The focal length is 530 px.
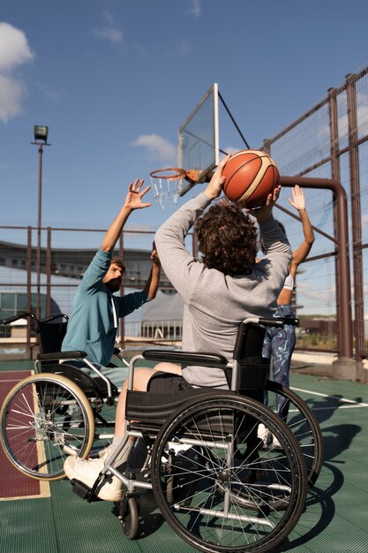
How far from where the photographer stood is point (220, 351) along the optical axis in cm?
232

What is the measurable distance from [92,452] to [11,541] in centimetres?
106

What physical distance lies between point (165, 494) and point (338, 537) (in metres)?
0.86

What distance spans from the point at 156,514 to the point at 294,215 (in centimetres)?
739

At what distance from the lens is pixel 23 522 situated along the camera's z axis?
255cm

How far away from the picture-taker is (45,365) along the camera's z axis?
315 centimetres

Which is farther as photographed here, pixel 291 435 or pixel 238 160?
pixel 238 160

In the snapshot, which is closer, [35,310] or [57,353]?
[57,353]

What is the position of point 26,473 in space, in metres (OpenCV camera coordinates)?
(-0.92, 1.15, 3.09)

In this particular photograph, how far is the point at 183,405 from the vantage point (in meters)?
2.16

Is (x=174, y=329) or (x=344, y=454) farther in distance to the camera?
(x=174, y=329)

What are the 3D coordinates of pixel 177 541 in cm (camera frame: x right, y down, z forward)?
(-3, 118, 237)

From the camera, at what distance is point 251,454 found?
2330 mm

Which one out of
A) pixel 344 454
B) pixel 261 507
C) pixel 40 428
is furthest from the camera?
pixel 344 454

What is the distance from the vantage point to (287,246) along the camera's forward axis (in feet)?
9.34

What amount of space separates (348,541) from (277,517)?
37cm

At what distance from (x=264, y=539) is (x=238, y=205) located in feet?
4.67

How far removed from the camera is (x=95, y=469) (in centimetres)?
256

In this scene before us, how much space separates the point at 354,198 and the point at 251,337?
6740mm

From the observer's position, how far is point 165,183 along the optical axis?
34.0ft

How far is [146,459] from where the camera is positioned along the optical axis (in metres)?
2.44

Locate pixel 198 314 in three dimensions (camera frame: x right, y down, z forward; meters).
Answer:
(0.06, 0.17, 2.34)

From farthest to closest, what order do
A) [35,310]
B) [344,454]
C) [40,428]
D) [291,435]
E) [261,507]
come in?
[35,310], [344,454], [40,428], [261,507], [291,435]
